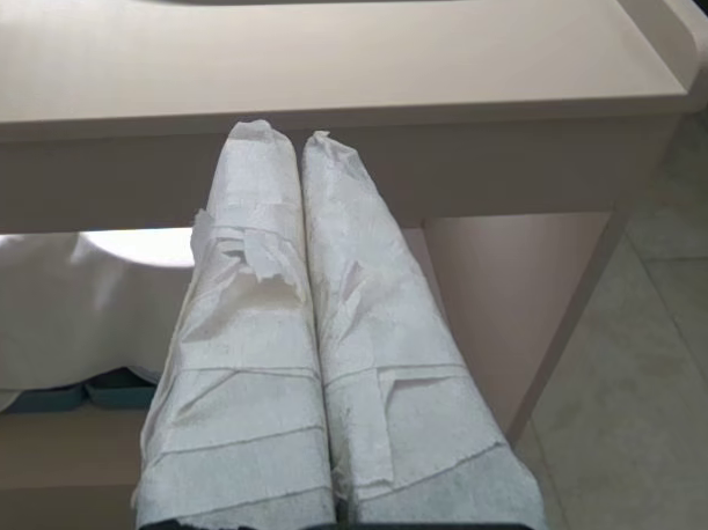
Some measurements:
Looking at the point at (577, 487) and the point at (64, 22), the camera sits closer to the point at (64, 22).
The point at (401, 12) appears at a camera distance of 48.4 cm.
Measured in 3D, the distance from the point at (577, 487) to the point at (583, 375) is 20.1 cm.
The estimated depth of the point at (583, 375) from the camera is 136.6 cm.
